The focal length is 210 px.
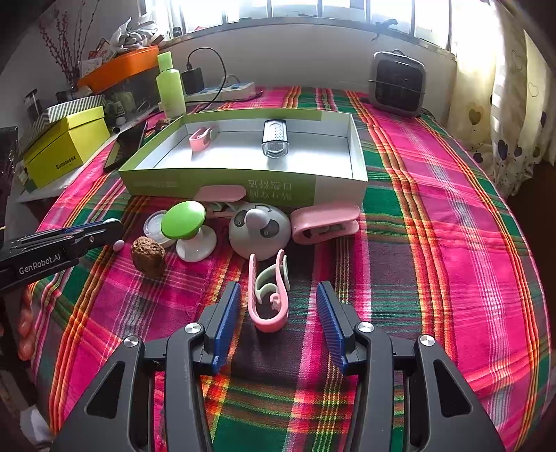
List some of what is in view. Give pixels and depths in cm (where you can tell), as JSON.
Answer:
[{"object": "plaid tablecloth", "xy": [434, 208], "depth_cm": 16.5}, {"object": "window", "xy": [312, 10]}]

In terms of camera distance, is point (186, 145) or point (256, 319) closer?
point (256, 319)

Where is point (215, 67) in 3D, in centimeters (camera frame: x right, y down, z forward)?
(-18.7, -51.2, 49.3)

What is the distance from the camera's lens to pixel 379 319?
4.38 inches

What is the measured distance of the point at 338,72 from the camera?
1.521 ft

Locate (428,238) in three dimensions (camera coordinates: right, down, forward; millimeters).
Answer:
(127, 4, 145)

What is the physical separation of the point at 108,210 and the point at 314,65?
1.992 ft

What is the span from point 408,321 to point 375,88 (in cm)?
41.4

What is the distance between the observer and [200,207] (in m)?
0.14

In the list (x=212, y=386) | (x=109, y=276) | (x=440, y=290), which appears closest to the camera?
(x=212, y=386)

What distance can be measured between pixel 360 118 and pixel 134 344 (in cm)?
39.6

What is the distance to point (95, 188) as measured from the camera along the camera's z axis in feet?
0.77

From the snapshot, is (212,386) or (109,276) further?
(109,276)

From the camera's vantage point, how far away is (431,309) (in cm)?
10.8

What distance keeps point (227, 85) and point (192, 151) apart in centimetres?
30.2

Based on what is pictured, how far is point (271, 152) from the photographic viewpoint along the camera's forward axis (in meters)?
0.21

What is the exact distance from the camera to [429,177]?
198 millimetres

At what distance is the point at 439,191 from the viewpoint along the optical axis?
18.0cm
